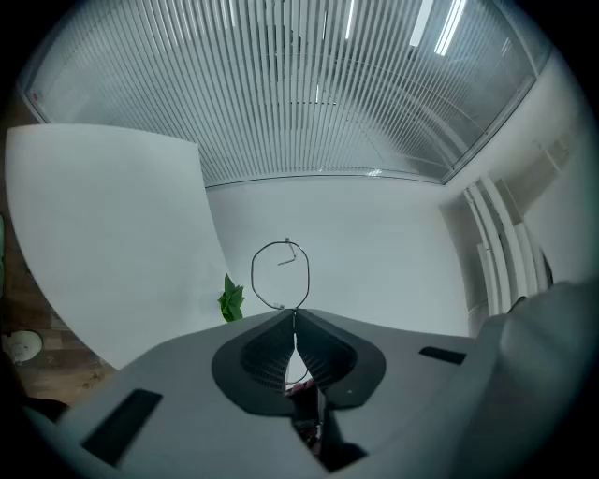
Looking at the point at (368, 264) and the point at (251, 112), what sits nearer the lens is the point at (251, 112).
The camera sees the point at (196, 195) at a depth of 44.5 cm.
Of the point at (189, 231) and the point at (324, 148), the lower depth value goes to the point at (189, 231).
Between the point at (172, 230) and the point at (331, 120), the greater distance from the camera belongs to the point at (331, 120).
